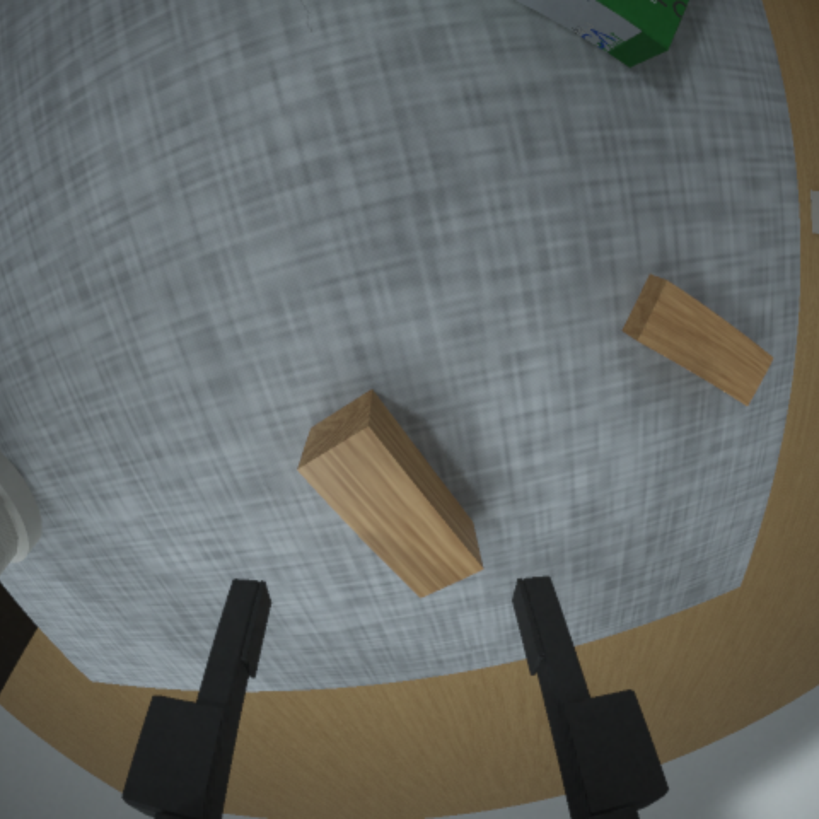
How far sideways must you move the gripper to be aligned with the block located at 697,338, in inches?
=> Just about 5.1 inches to the right.
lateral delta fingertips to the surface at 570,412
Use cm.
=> 8.0 centimeters to the right to line up with the surface at 570,412.
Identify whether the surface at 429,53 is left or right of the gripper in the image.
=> That's right.
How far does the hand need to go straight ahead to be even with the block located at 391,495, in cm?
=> About 4.7 centimeters.
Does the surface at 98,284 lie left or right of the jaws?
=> Left!
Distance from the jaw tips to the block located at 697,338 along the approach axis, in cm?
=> 6.6 centimeters or so.
